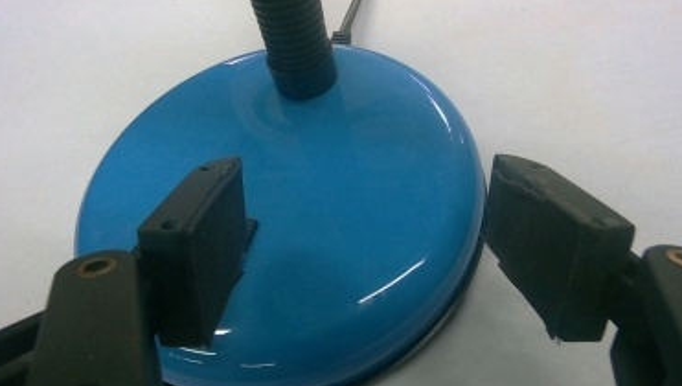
Is the surface at (179, 127) less than 30 cm away from where the picture was taken?
yes

What's the camera's distance to the surface at (513, 177)?
8.9 cm

What's the z-distance of the surface at (495, 85) from the camera?
17.7 cm

Report the depth value at the surface at (429, 151).
12.9 cm

